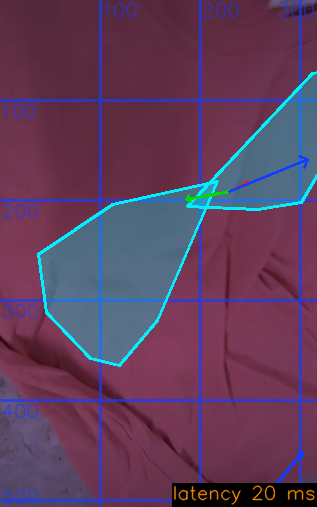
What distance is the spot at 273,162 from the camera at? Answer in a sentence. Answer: Measured from the camera, the spot at 273,162 is 27.0 centimetres away.
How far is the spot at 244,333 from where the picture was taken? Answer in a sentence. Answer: The distance from the camera to the spot at 244,333 is 31.7 centimetres.
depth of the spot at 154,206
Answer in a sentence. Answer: In camera coordinates, the spot at 154,206 has a depth of 24.0 centimetres.
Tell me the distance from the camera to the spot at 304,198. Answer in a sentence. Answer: The spot at 304,198 lies at roughly 29.4 centimetres from the camera.
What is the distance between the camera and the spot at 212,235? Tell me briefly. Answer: The spot at 212,235 sits 26.7 centimetres from the camera.
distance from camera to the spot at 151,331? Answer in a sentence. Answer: The spot at 151,331 has a depth from the camera of 27.4 centimetres.
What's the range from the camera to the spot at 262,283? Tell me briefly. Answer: The spot at 262,283 is at a depth of 30.6 centimetres.
